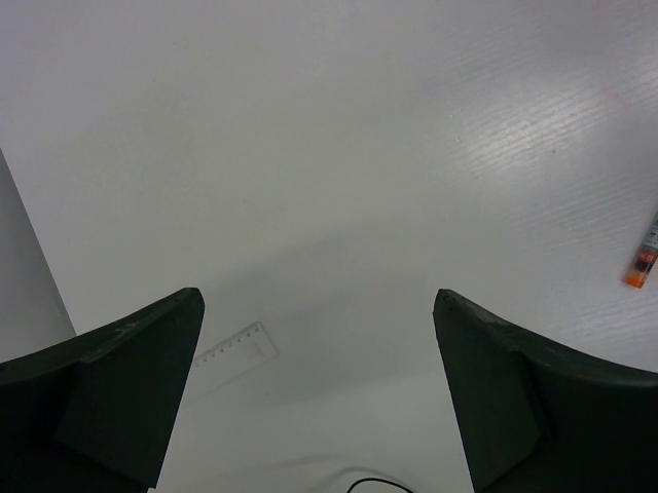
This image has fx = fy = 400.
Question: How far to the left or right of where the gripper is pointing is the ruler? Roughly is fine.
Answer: My estimate is 64 mm left.

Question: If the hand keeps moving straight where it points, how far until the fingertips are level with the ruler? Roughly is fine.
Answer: That'd be 71 mm.

